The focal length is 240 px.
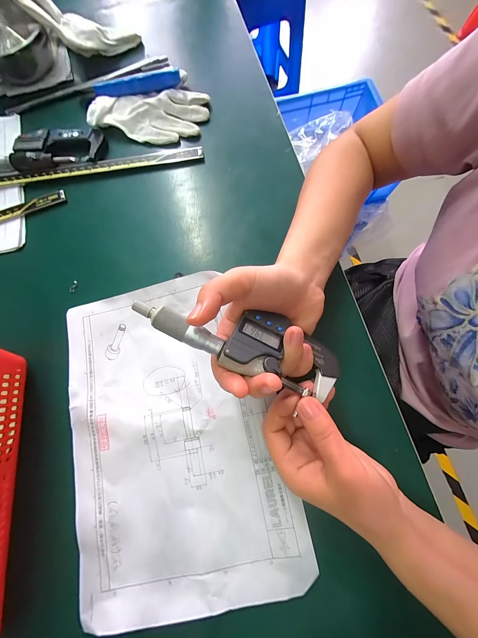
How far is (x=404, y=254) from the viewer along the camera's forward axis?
688 millimetres

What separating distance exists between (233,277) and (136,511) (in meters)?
0.240

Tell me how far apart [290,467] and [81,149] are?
0.430m

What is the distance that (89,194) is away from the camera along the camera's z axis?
300 millimetres

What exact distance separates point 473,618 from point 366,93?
3.038 ft

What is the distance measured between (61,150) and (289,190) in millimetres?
296

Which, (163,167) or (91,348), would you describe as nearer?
(91,348)

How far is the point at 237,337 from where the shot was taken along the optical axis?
17.0 centimetres

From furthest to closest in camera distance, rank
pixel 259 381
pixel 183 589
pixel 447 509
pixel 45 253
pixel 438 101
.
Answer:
pixel 447 509, pixel 45 253, pixel 183 589, pixel 438 101, pixel 259 381

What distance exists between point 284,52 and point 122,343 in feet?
4.914

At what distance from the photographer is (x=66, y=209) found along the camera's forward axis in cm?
29.7

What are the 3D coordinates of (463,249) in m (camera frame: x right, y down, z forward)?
(0.182, -0.057, 0.191)

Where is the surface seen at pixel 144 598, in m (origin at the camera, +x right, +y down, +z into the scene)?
(-0.082, 0.242, 0.205)

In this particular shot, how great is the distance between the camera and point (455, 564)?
0.159 metres

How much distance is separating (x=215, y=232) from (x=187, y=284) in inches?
3.17

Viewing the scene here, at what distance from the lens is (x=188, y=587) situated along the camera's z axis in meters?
0.206

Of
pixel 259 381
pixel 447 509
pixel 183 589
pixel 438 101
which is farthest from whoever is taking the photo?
pixel 447 509

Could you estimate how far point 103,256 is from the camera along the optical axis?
29.0 centimetres

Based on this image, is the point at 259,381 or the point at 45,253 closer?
the point at 259,381

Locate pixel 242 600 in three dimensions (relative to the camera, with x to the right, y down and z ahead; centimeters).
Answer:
(0.3, 23.8, 20.0)

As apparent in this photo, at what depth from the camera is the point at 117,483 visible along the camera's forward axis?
0.755 feet

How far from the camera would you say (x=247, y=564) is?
0.682 feet
